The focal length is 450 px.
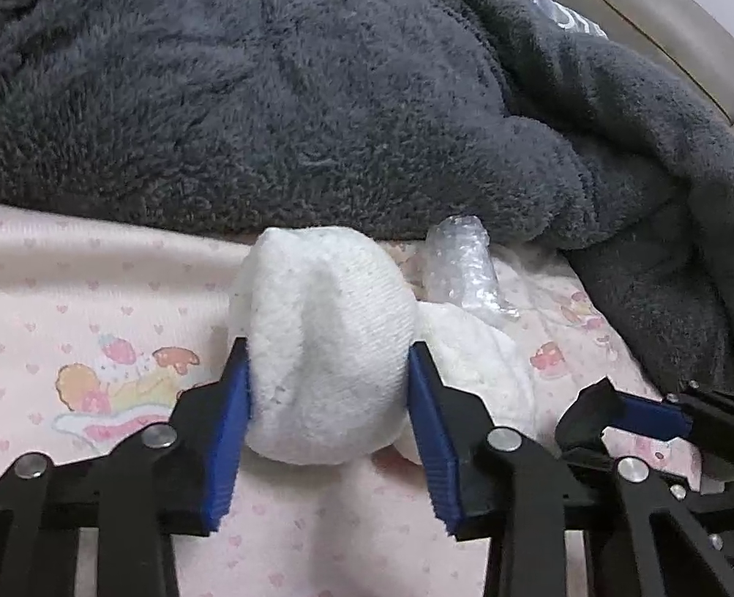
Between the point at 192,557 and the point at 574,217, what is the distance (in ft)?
0.981

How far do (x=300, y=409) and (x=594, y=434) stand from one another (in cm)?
12.5

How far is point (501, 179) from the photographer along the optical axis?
22.5cm

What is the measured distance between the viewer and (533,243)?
33.9 centimetres

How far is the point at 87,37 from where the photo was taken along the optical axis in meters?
0.110

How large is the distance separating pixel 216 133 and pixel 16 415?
4.58 inches

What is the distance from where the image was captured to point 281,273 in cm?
11.6

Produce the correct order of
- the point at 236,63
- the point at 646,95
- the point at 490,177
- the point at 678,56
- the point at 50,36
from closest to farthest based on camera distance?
1. the point at 50,36
2. the point at 236,63
3. the point at 490,177
4. the point at 646,95
5. the point at 678,56

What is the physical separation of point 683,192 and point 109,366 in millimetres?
372

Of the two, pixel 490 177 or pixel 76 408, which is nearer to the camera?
pixel 76 408

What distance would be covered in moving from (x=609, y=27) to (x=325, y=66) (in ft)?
5.511

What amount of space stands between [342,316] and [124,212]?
90mm

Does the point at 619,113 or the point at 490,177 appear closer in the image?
the point at 490,177

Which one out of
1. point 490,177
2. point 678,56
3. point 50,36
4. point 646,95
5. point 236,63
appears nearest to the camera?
point 50,36

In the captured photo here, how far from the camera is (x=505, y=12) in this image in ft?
0.989

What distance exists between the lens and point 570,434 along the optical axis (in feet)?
0.542

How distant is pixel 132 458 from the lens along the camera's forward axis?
0.233 feet

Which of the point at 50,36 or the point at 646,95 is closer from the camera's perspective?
the point at 50,36

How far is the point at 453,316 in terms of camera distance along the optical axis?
15.4cm

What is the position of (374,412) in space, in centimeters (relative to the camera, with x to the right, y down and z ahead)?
(0.2, 3.0, 11.8)

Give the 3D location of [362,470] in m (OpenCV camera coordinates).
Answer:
(-0.001, 0.058, 0.144)

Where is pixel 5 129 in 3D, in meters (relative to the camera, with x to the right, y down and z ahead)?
(-0.112, -0.049, 0.099)

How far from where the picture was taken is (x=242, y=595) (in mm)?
98
